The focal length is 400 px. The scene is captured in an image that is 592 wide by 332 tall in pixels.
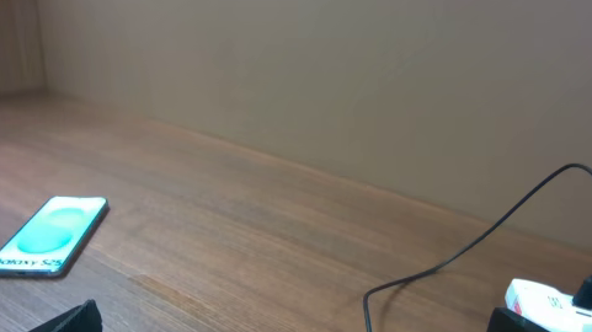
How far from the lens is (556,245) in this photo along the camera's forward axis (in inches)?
20.91

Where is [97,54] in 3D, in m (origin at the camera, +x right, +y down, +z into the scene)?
(-0.426, -0.239, 0.861)

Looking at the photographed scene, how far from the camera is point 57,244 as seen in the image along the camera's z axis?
1.312 ft

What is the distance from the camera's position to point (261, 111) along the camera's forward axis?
707mm

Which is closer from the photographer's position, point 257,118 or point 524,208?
point 524,208

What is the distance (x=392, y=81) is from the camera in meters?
0.58

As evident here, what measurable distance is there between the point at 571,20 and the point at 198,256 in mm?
501

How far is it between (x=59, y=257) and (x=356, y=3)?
0.49 m

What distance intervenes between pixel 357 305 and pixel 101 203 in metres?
0.33

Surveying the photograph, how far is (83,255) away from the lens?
40.2 centimetres

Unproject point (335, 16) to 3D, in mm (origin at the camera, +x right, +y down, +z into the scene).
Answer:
(58, -220, 595)

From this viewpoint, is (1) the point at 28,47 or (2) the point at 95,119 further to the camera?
(1) the point at 28,47

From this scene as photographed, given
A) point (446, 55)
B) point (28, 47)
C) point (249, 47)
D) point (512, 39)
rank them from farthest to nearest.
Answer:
point (28, 47) > point (249, 47) > point (446, 55) > point (512, 39)

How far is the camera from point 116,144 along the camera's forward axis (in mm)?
684

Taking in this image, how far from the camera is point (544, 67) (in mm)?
491

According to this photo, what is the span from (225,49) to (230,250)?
39.9 cm

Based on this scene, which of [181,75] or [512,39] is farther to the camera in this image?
[181,75]

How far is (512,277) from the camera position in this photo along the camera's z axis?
0.45 m

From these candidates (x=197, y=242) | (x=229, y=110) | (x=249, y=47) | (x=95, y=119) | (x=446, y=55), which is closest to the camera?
(x=197, y=242)

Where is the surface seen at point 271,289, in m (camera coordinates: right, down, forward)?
(-0.024, 0.122, 0.389)

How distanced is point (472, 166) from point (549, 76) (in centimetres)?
14.7

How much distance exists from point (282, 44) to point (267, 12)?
55 millimetres

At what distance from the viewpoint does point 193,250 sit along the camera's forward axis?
17.02 inches
